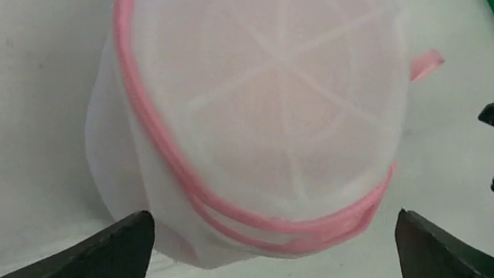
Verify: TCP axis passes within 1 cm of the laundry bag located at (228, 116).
No.
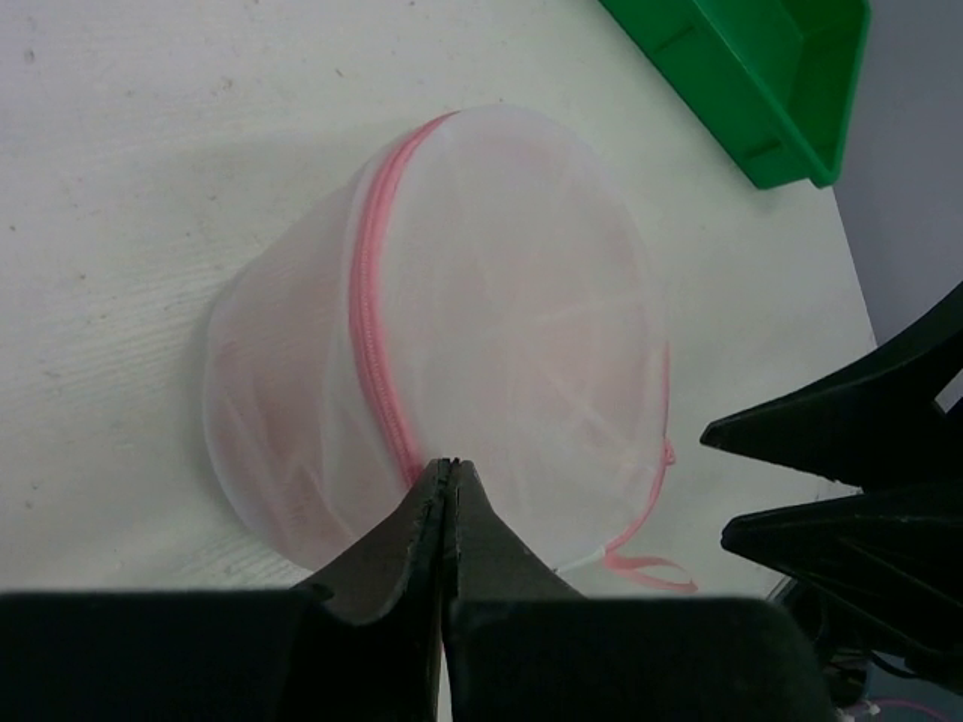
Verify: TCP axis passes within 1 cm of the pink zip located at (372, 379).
No.
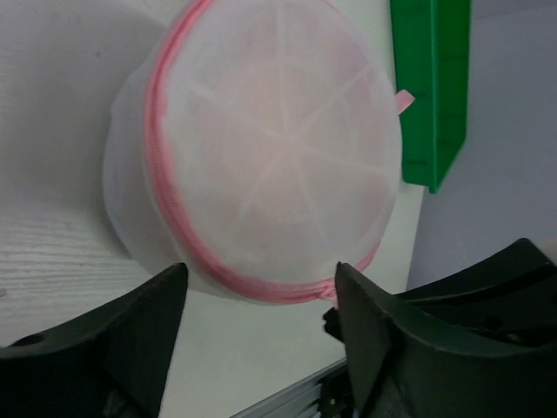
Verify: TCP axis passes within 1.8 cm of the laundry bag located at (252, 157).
No.
